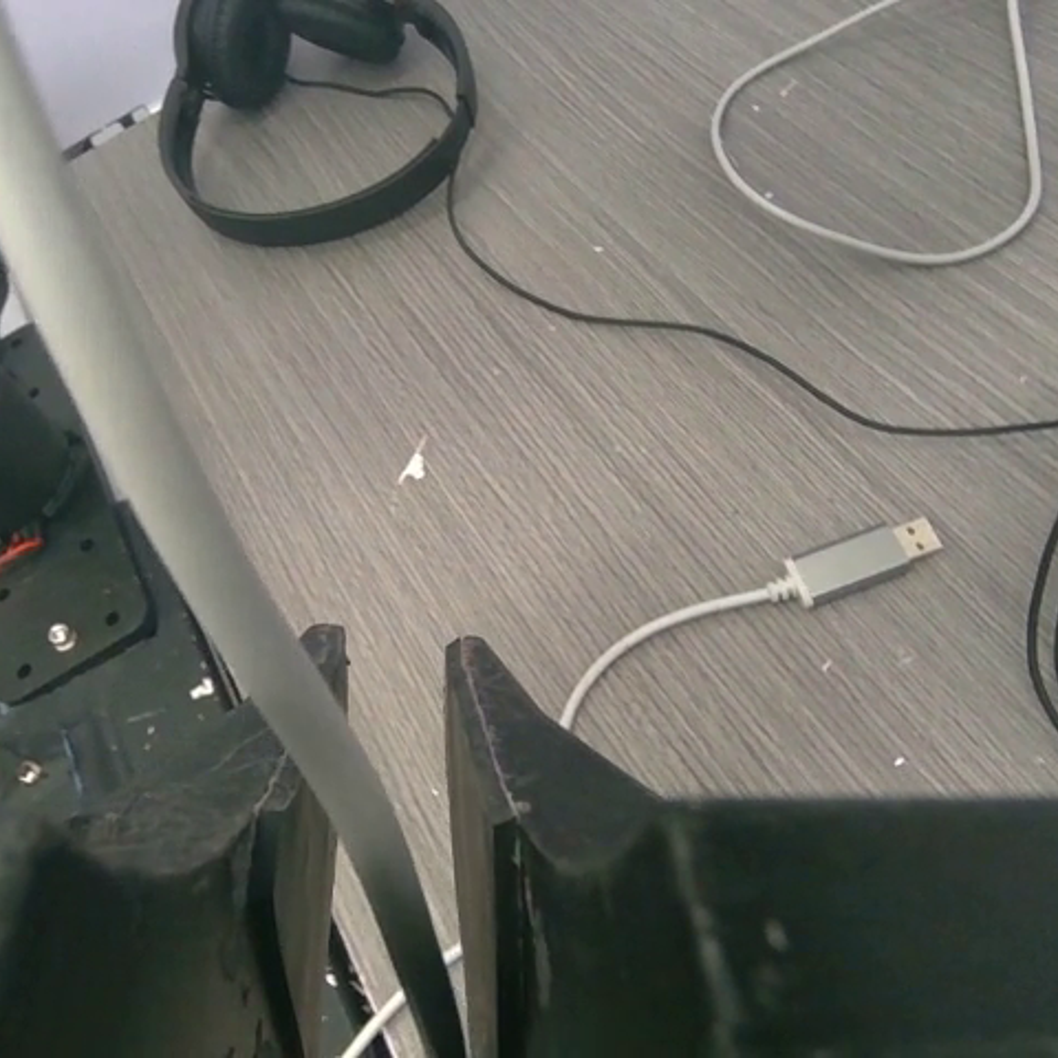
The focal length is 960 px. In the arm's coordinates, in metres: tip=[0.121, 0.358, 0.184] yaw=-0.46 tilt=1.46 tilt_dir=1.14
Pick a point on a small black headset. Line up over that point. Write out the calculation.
Small black headset: pixel (247, 54)
Spot straight below the gripper: (550, 898)
Error right in the image ~ -0.114 m
Error up in the image ~ 0.415 m
Image right, in the arm's axes = (cos(yaw), sin(yaw)) = (cos(-0.46), sin(-0.46)) = (0.896, -0.444)
Image up, in the arm's axes = (-sin(yaw), cos(yaw)) = (0.444, 0.896)
Move = error right * image right + error up * image up = -0.114 * (0.896, -0.444) + 0.415 * (0.444, 0.896) = (0.082, 0.422) m
New position = tip + move = (0.121, 0.358) + (0.082, 0.422) = (0.203, 0.780) m
Distance to move = sqrt(0.082**2 + 0.422**2) = 0.430 m
Already lined up (within 0.02 m)? 0.430 >= 0.02, so no
